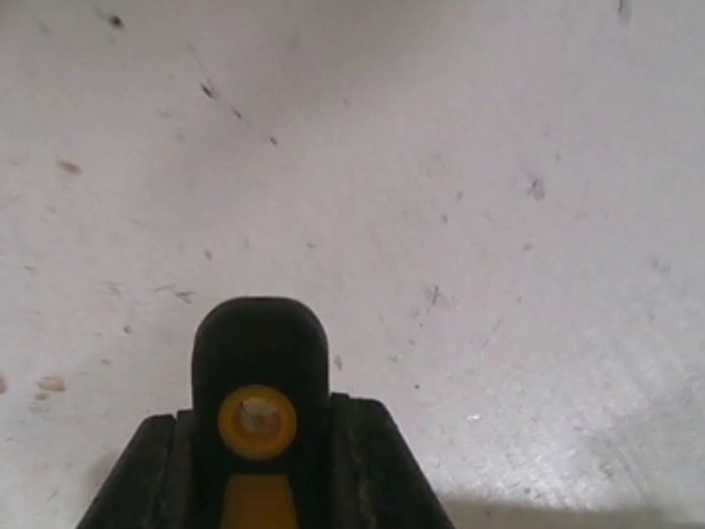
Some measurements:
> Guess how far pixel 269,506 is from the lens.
8.4 cm.
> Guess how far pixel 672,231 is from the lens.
16.8 cm.
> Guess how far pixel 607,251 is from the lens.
16.9 cm.
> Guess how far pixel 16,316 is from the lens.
18.3 cm.
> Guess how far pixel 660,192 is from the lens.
16.6 cm.
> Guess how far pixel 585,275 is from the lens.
17.1 cm.
